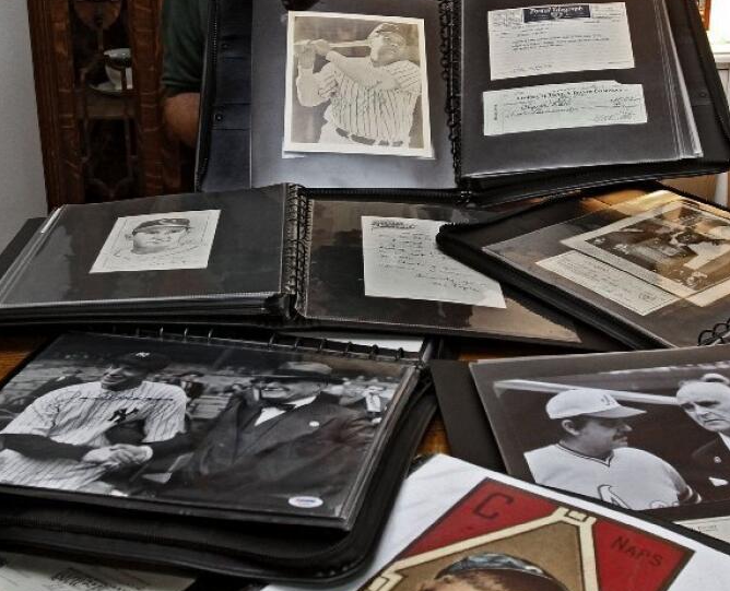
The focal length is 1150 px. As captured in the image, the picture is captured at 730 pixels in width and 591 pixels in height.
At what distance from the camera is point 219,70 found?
125 cm

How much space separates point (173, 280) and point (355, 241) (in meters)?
0.20

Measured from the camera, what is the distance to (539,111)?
123 cm

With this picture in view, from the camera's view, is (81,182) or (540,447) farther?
(81,182)

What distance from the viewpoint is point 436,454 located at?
0.81 meters

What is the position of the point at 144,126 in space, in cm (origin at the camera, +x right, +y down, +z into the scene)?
(-47, -37, 251)

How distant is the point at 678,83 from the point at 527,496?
661 millimetres

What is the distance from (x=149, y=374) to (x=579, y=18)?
66 centimetres

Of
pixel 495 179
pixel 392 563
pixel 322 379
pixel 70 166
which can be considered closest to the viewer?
pixel 392 563

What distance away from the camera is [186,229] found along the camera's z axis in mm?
1120

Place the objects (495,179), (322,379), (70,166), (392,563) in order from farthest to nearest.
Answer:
(70,166) > (495,179) > (322,379) > (392,563)

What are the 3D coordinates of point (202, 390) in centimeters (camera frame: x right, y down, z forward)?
(-12, 7, 88)

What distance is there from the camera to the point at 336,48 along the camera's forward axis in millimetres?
1264

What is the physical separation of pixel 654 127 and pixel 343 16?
0.37 m

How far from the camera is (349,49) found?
126 centimetres

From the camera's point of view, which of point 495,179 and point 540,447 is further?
point 495,179

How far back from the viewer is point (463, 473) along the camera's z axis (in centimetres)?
78

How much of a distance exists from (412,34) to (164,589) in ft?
2.50

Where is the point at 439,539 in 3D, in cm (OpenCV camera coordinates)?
(5, 15, 71)

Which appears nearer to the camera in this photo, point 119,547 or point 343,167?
point 119,547

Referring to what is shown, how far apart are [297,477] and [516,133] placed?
1.92 ft

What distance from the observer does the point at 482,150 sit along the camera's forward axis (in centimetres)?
122

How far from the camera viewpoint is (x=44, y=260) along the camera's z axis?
1.10 metres
